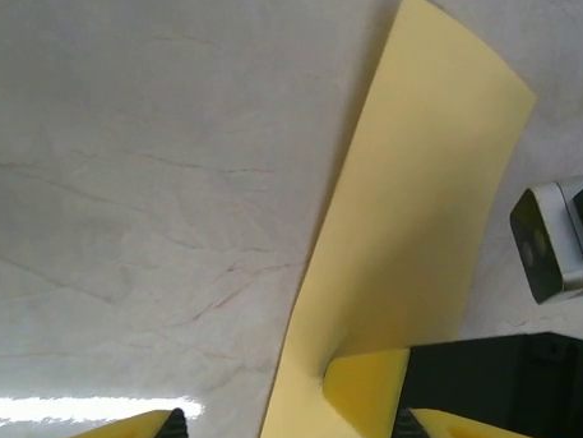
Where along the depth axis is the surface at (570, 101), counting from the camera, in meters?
Approximately 0.265 m
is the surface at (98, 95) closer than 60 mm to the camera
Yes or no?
No
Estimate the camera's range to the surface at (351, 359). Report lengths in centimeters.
Approximately 17.8 cm
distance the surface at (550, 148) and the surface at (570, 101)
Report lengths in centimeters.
Approximately 2.8 cm
